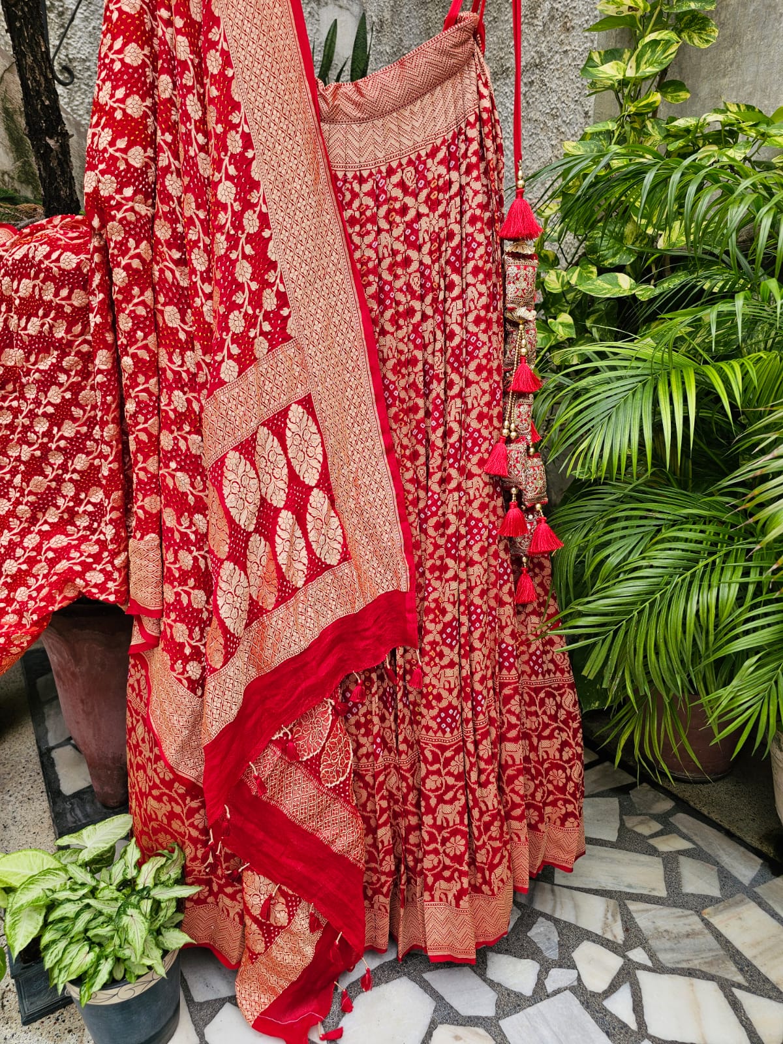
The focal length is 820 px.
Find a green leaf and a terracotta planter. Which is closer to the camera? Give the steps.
Green leaf: pixel (328, 52), depth ≈ 132.8 cm
Terracotta planter: pixel (93, 689), depth ≈ 103.1 cm
Compare the depths: 103.1 < 132.8
Closer to the camera: terracotta planter
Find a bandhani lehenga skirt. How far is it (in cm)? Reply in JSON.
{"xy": [444, 410], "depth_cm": 81.3}
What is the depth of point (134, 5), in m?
0.681
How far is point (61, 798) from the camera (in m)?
1.129
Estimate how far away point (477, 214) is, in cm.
76.7
